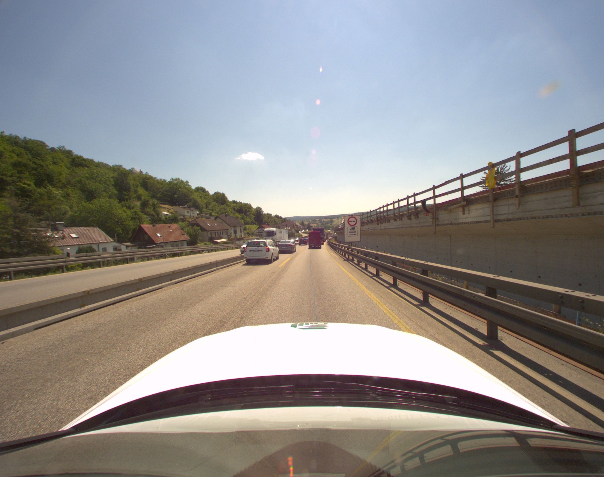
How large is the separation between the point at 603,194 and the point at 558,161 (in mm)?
1424

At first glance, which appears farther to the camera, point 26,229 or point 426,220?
point 26,229

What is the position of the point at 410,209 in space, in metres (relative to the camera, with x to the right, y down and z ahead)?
(7.34, -1.89, 15.95)

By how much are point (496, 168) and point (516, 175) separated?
1.12m

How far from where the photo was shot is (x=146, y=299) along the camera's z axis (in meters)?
5.99

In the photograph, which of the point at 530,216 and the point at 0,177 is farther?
the point at 0,177

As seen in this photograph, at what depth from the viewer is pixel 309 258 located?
56.3 feet

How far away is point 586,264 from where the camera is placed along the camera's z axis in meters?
6.87

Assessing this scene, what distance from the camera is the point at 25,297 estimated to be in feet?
21.3

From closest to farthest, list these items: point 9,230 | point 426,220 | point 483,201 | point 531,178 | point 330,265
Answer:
point 531,178 < point 483,201 < point 330,265 < point 426,220 < point 9,230

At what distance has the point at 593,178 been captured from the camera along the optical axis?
229 inches

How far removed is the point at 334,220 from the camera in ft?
56.2

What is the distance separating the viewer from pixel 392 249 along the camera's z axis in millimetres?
23064

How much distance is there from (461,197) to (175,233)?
65807mm

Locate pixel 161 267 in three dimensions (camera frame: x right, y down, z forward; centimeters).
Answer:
(-841, 176, 1311)

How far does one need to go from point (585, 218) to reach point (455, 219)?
517 cm

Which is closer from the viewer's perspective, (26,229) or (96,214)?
(26,229)

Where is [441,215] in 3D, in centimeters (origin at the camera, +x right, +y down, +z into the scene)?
(744, -117, 1240)

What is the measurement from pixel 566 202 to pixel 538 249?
258cm

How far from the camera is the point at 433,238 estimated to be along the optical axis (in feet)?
50.0

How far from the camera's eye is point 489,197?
9.00 metres

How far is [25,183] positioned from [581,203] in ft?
287

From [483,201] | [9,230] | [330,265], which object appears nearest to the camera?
[483,201]
